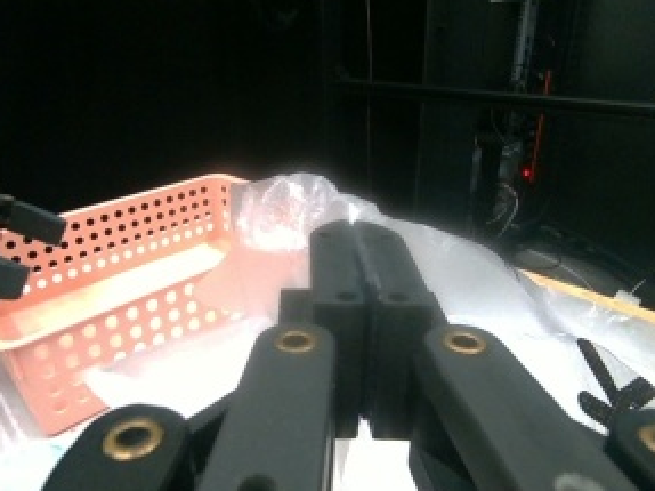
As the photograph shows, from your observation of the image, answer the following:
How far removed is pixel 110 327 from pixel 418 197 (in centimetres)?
134.4

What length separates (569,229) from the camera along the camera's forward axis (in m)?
1.963

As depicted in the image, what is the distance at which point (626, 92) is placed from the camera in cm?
173.4

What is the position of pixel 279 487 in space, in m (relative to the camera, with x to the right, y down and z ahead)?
(-0.005, 0.023, 0.047)

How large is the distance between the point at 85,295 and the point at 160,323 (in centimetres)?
18.0

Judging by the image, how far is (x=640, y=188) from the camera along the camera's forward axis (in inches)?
65.14

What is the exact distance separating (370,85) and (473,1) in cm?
42.8

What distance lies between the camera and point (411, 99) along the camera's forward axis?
1285 mm

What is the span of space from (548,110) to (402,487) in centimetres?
95.5

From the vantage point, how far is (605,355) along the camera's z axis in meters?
0.378

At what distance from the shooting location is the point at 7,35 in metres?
0.976

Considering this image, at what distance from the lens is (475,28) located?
5.048ft

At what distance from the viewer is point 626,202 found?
1.710 m

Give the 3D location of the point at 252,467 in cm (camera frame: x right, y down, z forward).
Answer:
(-0.8, 2.2, 5.0)

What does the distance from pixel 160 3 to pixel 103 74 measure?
229 mm

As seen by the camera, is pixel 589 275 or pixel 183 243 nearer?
pixel 183 243

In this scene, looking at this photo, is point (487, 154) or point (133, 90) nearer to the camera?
point (133, 90)

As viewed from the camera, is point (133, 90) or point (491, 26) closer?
point (133, 90)

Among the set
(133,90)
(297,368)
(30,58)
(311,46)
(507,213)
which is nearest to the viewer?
(297,368)

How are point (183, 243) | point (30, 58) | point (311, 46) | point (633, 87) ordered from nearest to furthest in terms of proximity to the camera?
point (183, 243), point (30, 58), point (311, 46), point (633, 87)

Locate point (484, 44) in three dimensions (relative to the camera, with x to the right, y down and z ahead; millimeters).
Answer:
(502, -641, 1599)

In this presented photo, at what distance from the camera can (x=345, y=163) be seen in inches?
65.00

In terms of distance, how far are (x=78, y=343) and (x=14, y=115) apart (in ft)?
3.085
